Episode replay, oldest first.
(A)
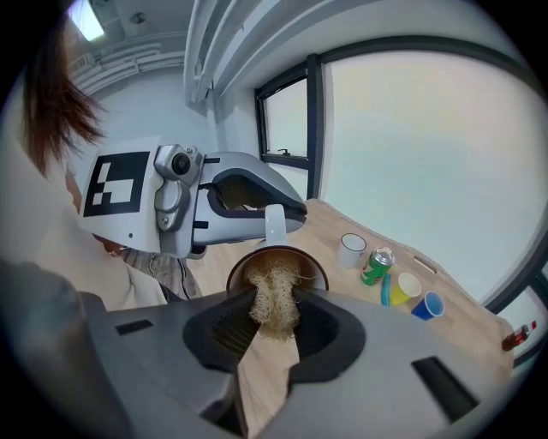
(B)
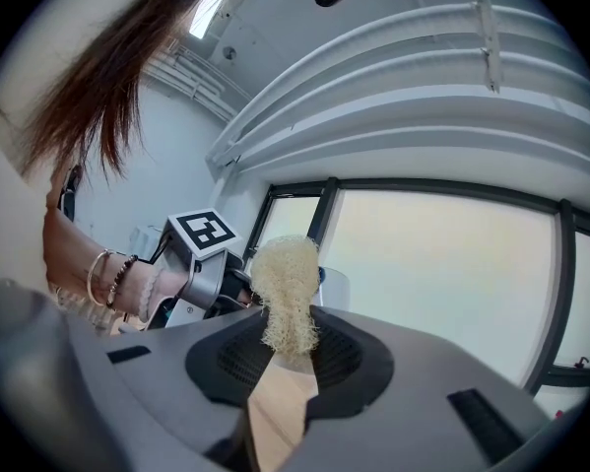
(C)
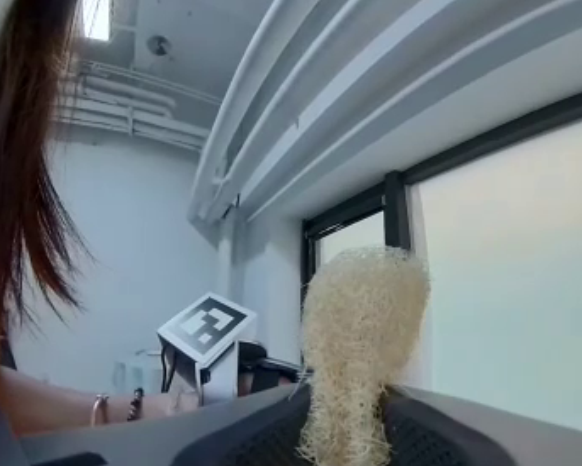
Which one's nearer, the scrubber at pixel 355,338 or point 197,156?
the scrubber at pixel 355,338

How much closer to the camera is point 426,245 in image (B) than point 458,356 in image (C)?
122mm

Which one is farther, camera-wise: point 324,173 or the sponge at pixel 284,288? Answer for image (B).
point 324,173

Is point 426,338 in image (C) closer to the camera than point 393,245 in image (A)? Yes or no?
no

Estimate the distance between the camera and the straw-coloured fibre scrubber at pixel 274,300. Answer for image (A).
about 94mm

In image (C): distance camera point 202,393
about 159mm

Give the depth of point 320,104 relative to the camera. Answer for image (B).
about 724mm

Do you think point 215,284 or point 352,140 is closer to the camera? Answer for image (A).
point 215,284

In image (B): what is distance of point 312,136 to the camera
about 1025mm

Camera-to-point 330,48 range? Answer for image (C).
about 802mm

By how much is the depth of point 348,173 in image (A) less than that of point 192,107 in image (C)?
1457mm

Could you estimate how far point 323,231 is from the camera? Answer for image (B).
about 1169mm

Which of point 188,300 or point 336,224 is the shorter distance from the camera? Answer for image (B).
point 188,300

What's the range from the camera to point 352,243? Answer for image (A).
about 353mm

